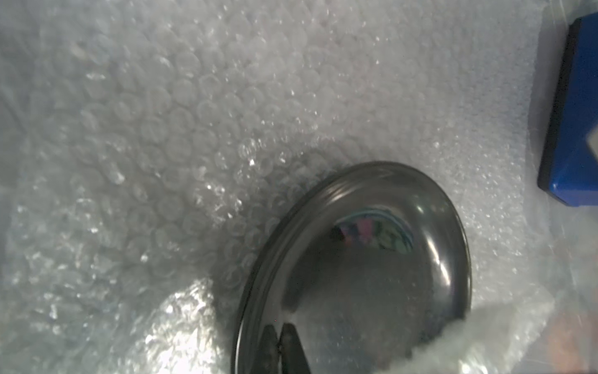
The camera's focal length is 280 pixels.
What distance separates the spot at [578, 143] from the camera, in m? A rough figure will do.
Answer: The depth is 0.23 metres.
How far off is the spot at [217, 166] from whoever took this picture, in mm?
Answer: 118 millimetres, roughly.
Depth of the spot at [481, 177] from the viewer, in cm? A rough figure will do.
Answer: It's 21 centimetres away.
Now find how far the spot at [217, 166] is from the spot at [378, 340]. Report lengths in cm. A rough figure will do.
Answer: 13 centimetres or so.
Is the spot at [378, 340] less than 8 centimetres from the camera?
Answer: no
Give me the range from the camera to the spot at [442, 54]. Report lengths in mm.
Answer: About 180 millimetres from the camera.
